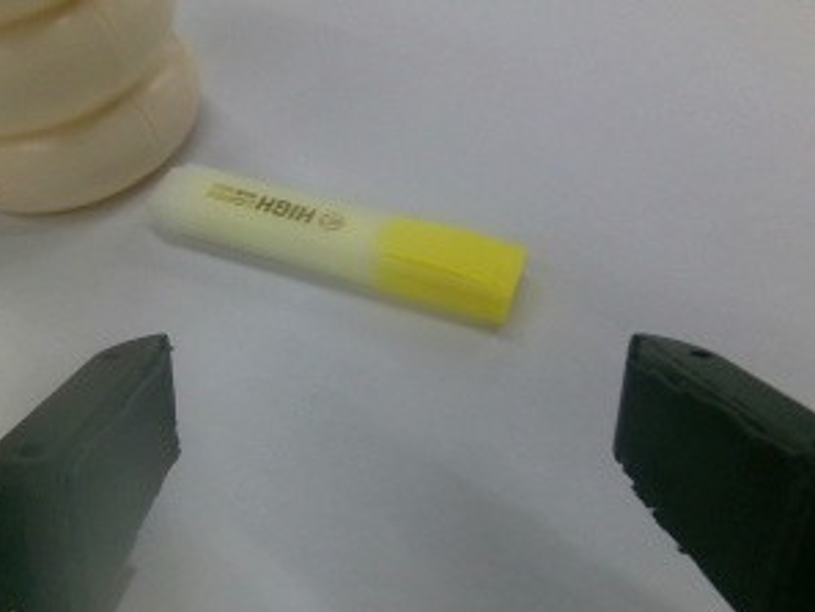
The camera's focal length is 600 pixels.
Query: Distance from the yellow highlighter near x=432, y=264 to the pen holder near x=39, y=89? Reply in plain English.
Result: Going straight from the pen holder near x=39, y=89 to the yellow highlighter near x=432, y=264 covers 12.3 centimetres.
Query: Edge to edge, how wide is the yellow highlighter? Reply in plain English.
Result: The true width of the yellow highlighter is 2.2 centimetres.
